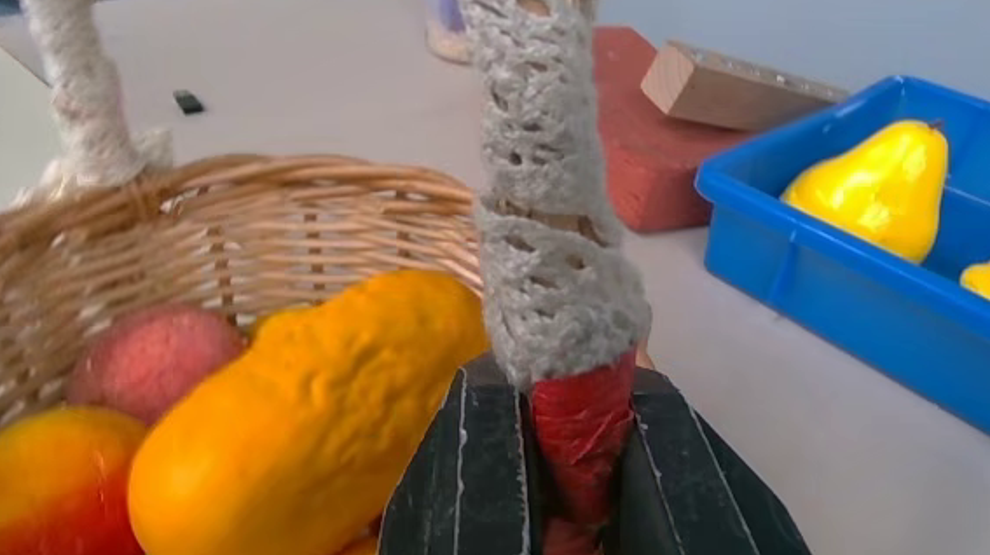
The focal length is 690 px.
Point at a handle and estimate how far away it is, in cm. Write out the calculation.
Location: (582, 421)
Endpoints: (486, 286), (629, 262)
Size in pixels = sqrt((629 - 486)^2 + (286 - 262)^2) = 145 px
Physical size ≈ 1.5 cm
Distance = focal length * physical size / size in pixels = 690 * 1.5 / 145 = 7.1 cm
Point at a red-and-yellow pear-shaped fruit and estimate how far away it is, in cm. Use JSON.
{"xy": [28, 552], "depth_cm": 14.6}
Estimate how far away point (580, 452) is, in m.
0.073
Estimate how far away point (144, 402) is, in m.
0.194
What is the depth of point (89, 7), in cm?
17.9
